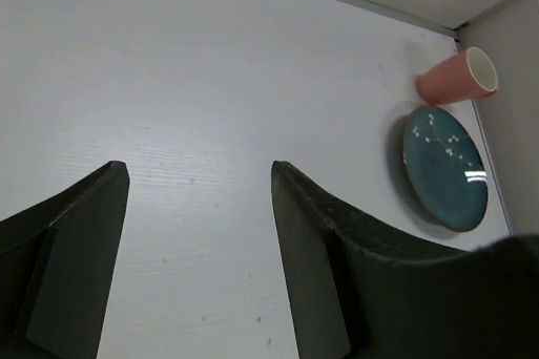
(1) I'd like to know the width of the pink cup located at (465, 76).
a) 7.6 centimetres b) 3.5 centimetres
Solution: a
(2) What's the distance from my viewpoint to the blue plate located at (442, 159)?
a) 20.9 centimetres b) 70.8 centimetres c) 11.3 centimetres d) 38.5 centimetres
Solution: b
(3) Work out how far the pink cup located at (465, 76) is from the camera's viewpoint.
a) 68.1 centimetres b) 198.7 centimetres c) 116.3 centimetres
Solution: a
